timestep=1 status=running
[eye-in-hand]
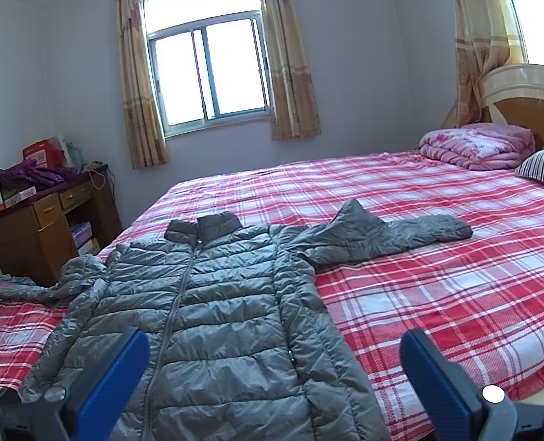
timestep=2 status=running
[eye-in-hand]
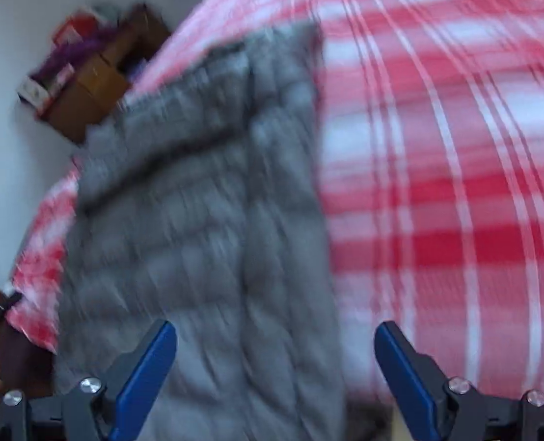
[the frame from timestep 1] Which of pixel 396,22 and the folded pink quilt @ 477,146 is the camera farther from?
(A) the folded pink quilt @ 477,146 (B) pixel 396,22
B
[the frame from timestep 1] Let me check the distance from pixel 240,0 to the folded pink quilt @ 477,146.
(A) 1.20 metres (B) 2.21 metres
B
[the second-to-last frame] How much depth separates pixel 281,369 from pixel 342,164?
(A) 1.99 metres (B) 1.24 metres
B
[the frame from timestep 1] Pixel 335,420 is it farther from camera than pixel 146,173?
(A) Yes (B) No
B
